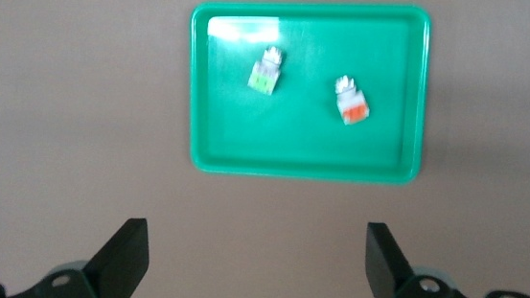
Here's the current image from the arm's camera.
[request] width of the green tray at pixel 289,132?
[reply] 34 cm.
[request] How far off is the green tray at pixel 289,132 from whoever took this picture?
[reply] 57 cm.
